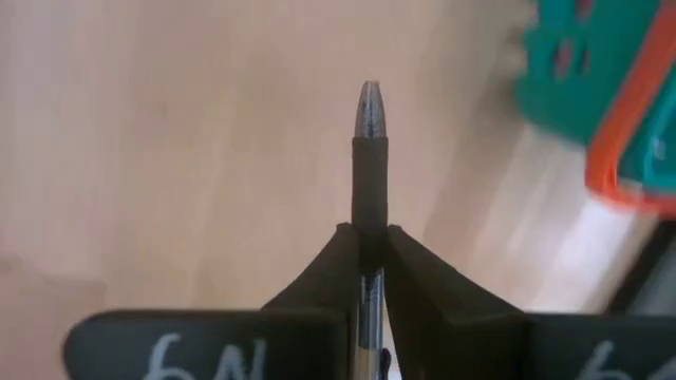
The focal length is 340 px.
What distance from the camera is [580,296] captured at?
319 millimetres

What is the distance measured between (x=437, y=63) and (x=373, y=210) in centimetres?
13.6

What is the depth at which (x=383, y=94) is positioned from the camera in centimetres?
19.8

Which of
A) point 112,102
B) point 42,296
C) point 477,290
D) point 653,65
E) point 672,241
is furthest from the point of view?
point 672,241

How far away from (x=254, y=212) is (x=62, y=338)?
5.04 inches

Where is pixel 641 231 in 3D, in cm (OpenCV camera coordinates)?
(27.8, 3.8, 31.0)

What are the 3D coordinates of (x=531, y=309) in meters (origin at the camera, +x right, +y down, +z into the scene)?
(0.174, 0.107, 0.304)

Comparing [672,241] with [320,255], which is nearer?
[320,255]

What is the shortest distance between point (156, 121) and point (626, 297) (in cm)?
42.5

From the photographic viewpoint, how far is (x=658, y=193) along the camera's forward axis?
6.28 inches

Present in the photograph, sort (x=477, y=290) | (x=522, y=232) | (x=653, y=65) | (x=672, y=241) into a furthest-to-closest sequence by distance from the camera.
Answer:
(x=672, y=241) → (x=522, y=232) → (x=653, y=65) → (x=477, y=290)

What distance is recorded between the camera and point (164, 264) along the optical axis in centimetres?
19.4

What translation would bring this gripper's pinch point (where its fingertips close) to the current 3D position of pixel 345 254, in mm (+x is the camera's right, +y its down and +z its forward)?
(-8, -3, -27)

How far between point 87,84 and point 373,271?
15.4 centimetres

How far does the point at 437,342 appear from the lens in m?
0.060

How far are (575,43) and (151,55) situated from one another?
0.667ft

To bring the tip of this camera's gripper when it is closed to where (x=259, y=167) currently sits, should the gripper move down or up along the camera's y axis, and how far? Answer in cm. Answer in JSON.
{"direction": "up", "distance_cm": 3.1}

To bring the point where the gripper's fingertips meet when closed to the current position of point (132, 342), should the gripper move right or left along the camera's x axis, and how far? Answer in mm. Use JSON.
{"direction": "left", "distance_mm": 32}

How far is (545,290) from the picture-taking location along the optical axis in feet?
0.989

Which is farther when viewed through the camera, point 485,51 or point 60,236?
point 485,51

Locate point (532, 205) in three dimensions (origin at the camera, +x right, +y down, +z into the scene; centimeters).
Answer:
(15.0, 1.2, 26.1)

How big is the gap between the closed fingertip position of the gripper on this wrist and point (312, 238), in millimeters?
111

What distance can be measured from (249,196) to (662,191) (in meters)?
0.205

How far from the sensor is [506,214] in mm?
257

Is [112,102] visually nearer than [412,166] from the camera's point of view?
Yes

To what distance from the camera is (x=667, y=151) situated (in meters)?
0.168

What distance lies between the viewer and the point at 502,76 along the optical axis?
0.216 m
